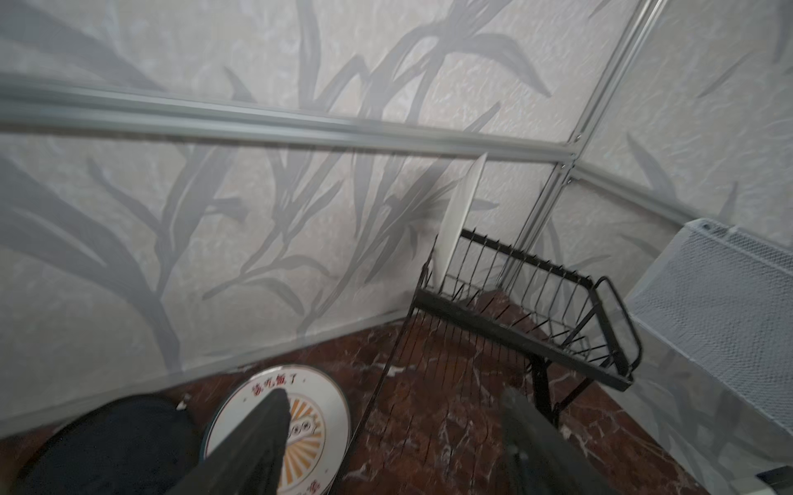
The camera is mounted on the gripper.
Operator: Is the plate at x=318, y=440 on the left or right of the gripper as seen in the photo?
Robot: left
Operator: How far is the plate at x=318, y=440 beyond where the jaws currently end, along the gripper axis?
Robot: 189 millimeters
